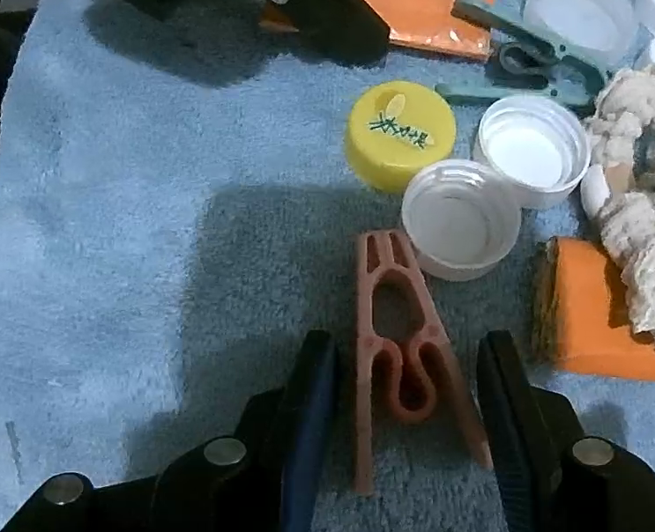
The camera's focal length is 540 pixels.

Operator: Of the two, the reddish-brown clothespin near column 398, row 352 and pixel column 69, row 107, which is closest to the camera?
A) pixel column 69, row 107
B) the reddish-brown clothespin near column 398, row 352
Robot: B
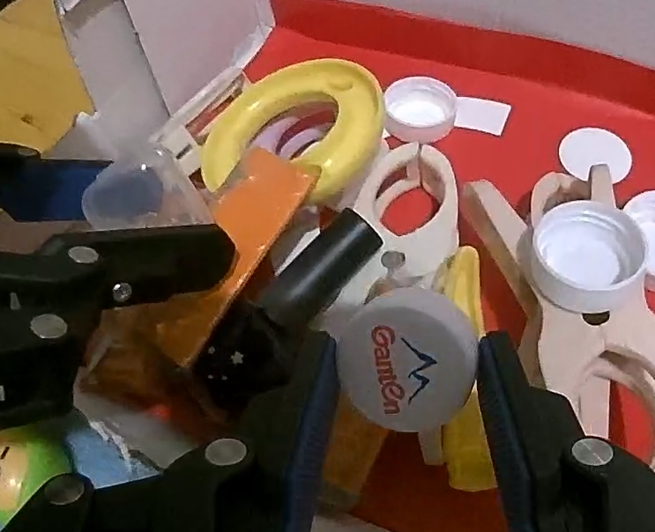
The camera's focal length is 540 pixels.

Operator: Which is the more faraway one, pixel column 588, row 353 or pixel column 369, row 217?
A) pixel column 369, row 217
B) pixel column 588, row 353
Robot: A
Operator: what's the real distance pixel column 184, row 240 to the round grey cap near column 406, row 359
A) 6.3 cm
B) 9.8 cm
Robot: A
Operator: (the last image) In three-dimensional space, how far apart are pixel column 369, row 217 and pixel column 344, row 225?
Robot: 2.5 cm
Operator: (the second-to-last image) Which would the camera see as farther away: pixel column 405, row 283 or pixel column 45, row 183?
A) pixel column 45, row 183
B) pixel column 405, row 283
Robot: A
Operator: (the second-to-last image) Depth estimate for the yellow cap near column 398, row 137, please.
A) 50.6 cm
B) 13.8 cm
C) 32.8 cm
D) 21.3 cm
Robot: B
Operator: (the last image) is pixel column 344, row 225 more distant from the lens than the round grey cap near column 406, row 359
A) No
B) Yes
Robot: B
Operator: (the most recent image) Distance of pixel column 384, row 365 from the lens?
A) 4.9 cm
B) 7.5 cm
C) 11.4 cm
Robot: C
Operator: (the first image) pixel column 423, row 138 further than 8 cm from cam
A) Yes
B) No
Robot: A
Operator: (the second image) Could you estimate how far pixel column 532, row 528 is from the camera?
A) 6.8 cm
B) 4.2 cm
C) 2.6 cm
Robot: A
